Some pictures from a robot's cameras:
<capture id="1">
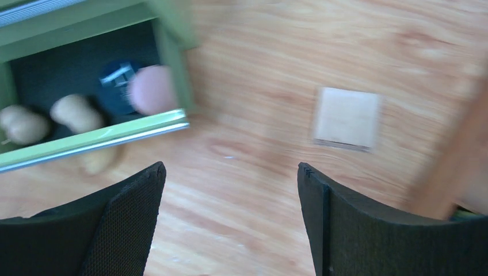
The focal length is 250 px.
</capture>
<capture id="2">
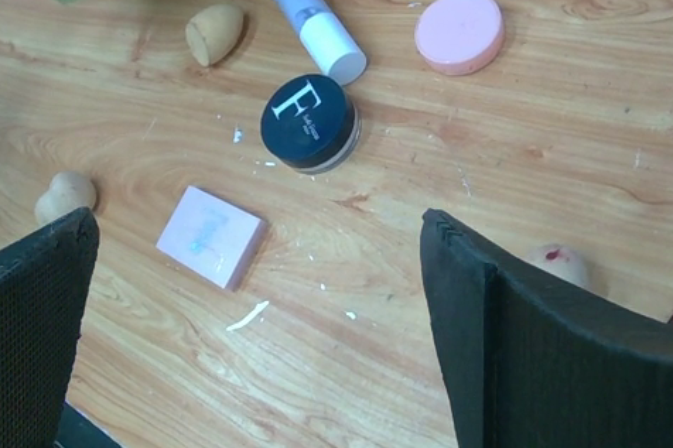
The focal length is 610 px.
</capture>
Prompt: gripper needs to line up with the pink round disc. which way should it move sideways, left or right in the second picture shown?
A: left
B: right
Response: B

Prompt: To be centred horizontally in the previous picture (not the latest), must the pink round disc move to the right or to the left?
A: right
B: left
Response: A

